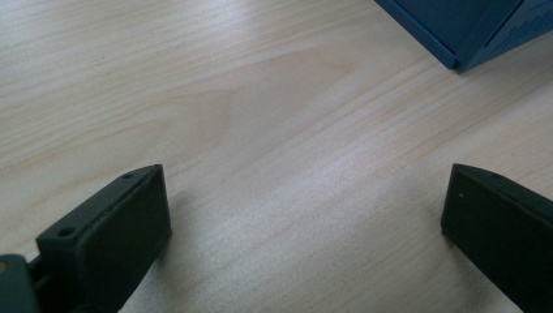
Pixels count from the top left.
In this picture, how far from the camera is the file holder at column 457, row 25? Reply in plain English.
0.116 m from the camera.
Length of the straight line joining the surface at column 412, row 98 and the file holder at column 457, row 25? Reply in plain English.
Just about 0.034 m.
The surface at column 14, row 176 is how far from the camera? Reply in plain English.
The depth is 0.104 m.
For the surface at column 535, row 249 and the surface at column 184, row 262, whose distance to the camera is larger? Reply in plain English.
The surface at column 184, row 262 is deeper.
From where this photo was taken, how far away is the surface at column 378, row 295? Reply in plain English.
It's about 0.086 m away.
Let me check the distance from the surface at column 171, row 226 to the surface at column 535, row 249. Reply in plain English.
Just about 0.097 m.
